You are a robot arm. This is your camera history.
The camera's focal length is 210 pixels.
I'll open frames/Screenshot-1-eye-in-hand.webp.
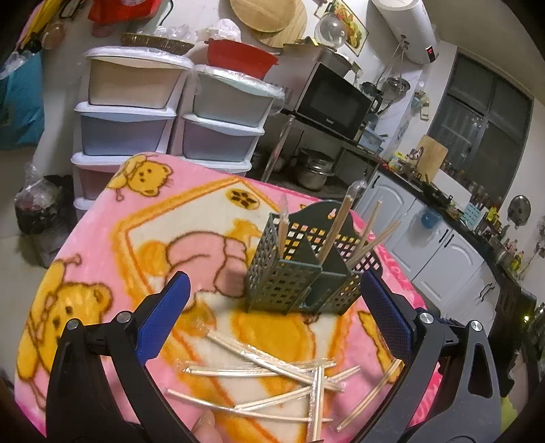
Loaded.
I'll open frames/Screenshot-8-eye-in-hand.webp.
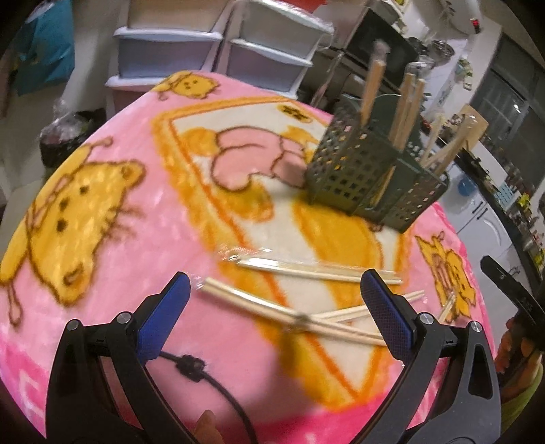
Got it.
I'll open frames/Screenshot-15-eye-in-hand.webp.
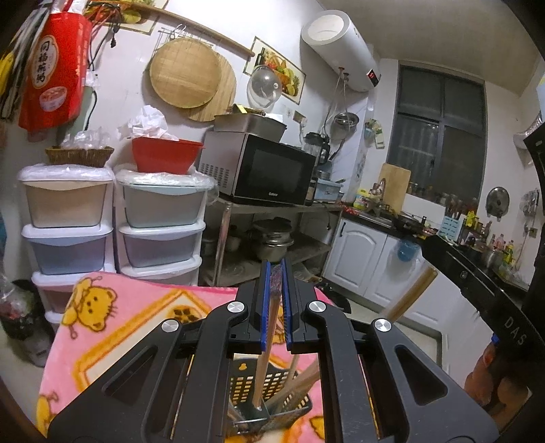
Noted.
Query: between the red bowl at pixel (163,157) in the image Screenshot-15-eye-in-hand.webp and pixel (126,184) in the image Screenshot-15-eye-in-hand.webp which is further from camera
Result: The red bowl at pixel (163,157) in the image Screenshot-15-eye-in-hand.webp
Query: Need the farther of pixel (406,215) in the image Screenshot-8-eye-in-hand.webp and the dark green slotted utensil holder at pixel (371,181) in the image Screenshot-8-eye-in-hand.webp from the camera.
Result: Pixel (406,215) in the image Screenshot-8-eye-in-hand.webp
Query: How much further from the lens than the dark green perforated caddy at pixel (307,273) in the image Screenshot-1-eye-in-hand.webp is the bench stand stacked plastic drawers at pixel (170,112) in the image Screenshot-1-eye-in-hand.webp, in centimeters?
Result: ~29.5 cm
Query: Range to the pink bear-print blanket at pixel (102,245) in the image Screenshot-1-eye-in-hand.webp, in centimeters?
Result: ~24.2 cm
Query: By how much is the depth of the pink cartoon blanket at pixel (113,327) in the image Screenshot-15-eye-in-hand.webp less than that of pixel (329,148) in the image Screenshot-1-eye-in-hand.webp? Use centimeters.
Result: 137.2 cm
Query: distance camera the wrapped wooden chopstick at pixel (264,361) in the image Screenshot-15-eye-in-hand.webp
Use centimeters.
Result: ~12.5 cm
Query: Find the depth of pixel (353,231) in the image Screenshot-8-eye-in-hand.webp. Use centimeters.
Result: ~23.6 cm
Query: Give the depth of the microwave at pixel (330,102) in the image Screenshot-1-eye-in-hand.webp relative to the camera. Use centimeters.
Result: ~81.6 cm
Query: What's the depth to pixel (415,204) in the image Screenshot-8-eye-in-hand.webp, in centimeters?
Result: ~24.0 cm
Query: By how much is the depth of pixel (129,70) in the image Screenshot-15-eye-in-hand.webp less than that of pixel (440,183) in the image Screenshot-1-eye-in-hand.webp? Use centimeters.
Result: 103.3 cm
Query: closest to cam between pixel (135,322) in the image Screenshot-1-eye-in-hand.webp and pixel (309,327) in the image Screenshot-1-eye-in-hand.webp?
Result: Pixel (135,322) in the image Screenshot-1-eye-in-hand.webp
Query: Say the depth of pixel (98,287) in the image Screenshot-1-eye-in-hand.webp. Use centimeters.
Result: ~19.2 cm
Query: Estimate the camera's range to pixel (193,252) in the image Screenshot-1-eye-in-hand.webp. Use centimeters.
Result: ~32.0 cm
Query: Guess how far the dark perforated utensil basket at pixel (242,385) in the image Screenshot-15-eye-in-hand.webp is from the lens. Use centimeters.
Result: ~23.9 cm
